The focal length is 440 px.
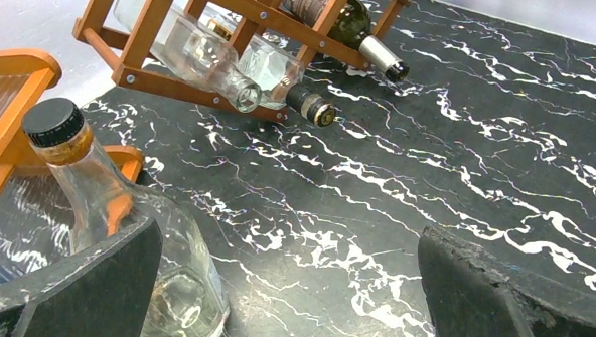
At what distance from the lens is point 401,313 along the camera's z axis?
0.391 meters

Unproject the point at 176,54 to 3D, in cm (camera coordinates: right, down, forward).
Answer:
(-11.8, -11.1, 42.7)

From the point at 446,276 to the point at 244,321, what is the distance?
0.313 meters

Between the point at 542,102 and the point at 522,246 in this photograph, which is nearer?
the point at 522,246

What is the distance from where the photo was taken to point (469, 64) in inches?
24.63

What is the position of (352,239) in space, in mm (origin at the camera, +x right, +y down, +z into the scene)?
(56, 74, 447)

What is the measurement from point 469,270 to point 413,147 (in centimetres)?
43.7

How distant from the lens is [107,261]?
0.360 feet

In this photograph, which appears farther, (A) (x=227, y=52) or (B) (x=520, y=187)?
(B) (x=520, y=187)

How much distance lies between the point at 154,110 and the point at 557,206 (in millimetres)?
517

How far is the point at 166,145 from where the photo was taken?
56.6 cm

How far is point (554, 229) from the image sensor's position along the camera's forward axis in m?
0.435

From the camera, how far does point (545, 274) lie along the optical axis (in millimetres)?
405

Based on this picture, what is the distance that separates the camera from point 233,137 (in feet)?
1.854

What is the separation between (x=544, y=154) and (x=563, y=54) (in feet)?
0.693

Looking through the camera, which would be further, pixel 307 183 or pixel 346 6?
pixel 346 6

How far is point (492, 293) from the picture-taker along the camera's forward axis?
0.302ft

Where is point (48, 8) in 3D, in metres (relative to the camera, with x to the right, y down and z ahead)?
(-0.333, -0.214, 0.580)

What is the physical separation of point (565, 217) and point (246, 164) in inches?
13.88

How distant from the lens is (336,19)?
0.542 meters

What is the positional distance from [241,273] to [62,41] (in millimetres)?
435

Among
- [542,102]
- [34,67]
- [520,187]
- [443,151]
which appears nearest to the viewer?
[34,67]

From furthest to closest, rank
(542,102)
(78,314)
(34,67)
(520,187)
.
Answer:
(542,102) → (520,187) → (34,67) → (78,314)
